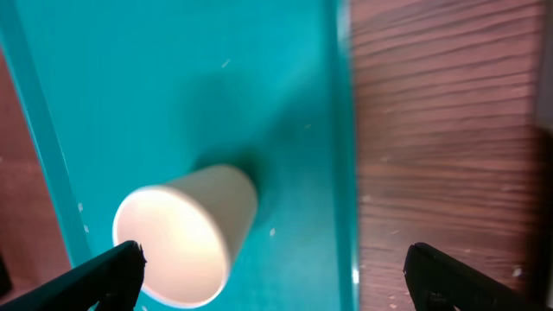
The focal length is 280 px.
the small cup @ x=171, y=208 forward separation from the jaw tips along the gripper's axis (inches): 2.4
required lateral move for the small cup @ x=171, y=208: left
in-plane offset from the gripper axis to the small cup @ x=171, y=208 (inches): left 2.3 and down 0.9
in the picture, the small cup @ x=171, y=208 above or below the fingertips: above
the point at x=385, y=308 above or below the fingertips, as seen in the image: below
